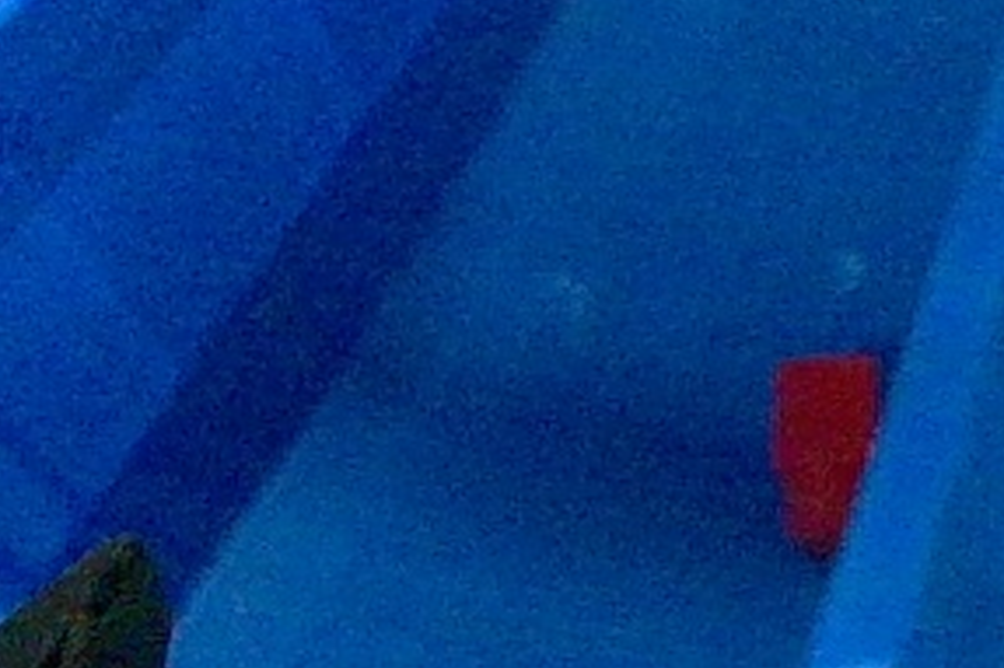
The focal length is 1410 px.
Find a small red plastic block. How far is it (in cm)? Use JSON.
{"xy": [827, 396], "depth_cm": 42.1}
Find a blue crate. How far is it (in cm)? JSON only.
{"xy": [568, 47], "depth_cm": 64.1}
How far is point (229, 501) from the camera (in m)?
0.490
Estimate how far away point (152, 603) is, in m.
0.098
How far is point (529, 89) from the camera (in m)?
0.622
